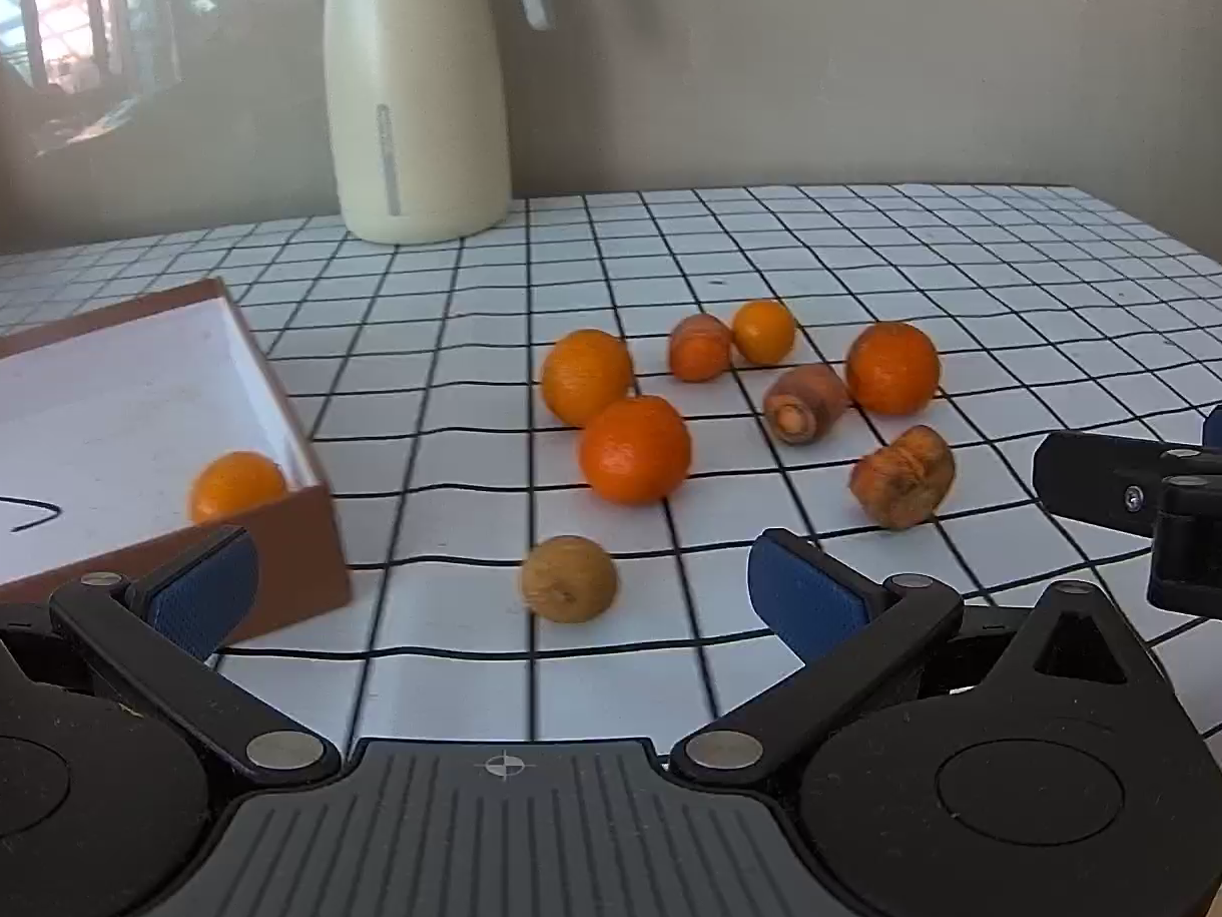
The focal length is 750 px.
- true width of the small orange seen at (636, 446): 3.9 cm
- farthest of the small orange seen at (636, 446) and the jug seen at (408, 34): the jug
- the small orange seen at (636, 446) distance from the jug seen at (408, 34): 36.1 cm
